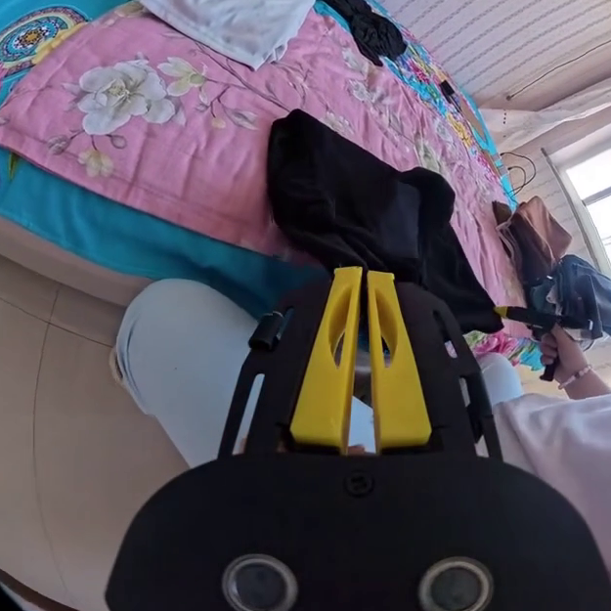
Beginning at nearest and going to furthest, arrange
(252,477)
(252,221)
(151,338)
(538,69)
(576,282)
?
(252,477)
(151,338)
(252,221)
(576,282)
(538,69)

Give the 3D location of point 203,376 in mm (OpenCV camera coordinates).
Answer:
(-117, 81, 307)

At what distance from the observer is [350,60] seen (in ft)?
2.135

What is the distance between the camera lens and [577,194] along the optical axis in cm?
163.7

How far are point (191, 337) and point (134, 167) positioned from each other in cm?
22.9

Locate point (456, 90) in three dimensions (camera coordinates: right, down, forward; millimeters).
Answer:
(1082, -1658, 1474)

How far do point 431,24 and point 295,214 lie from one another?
2447 mm

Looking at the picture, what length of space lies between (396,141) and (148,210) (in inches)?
26.73

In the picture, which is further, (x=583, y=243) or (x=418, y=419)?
(x=583, y=243)

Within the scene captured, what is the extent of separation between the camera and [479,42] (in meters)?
1.274

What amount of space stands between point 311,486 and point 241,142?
450mm

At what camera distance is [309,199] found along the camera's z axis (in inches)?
14.78

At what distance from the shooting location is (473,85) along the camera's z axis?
1.657 metres

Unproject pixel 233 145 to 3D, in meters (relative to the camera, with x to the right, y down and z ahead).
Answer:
(-0.121, -0.236, 0.374)

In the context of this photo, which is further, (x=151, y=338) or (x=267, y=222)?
(x=267, y=222)

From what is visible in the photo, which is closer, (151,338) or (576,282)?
(151,338)

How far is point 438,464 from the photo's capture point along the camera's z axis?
5.0cm

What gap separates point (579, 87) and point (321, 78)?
3.089 metres

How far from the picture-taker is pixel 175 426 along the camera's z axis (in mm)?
298

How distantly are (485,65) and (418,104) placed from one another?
1760 millimetres

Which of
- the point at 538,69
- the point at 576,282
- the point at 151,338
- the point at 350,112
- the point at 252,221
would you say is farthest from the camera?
the point at 538,69

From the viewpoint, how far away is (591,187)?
1503 millimetres

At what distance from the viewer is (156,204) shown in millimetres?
329
